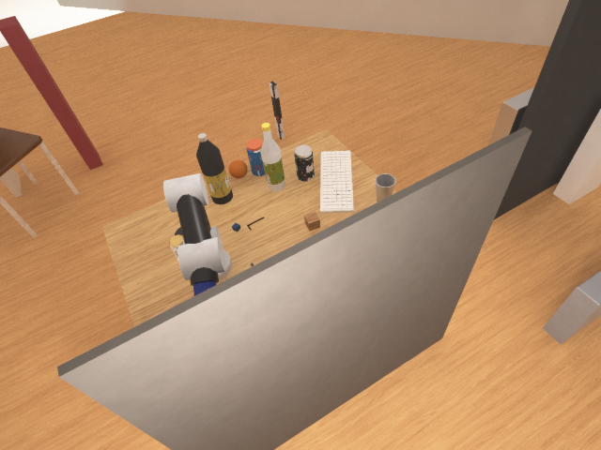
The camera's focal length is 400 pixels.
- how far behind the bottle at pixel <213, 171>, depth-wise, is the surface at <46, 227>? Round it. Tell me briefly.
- It's 1.0 m farther away.
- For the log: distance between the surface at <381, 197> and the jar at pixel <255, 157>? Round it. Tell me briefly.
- Approximately 0.5 m.
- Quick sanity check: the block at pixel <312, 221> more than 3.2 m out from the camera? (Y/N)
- N
